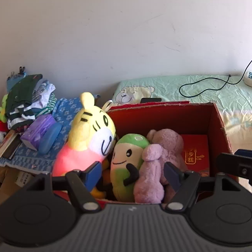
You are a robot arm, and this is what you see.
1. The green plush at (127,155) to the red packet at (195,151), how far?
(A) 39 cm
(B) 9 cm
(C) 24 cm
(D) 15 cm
D
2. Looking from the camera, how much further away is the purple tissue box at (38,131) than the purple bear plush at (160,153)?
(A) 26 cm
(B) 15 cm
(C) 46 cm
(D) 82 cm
A
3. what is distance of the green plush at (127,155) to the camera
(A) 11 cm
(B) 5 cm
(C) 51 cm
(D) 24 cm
D
